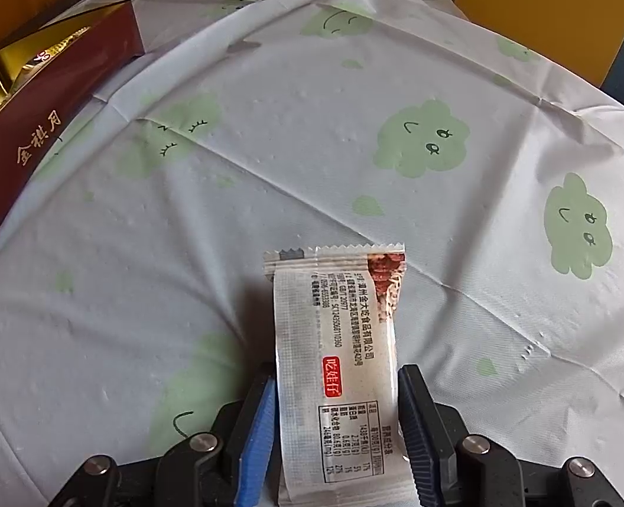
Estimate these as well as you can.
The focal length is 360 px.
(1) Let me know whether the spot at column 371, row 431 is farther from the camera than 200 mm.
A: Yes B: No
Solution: B: No
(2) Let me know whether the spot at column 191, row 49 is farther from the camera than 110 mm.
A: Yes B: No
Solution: A: Yes
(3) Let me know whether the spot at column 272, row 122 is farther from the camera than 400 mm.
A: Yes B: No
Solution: B: No
